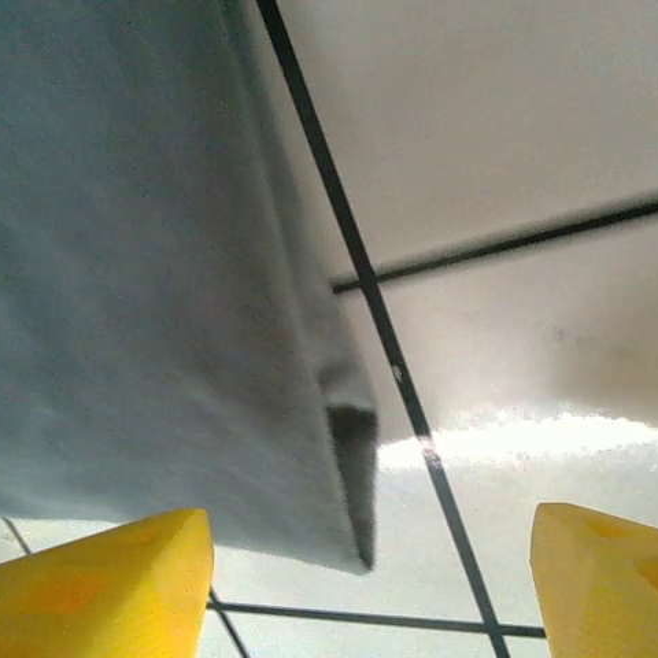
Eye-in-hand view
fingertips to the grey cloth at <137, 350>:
5.9 cm left, then 0.7 cm up, then 5.4 cm forward
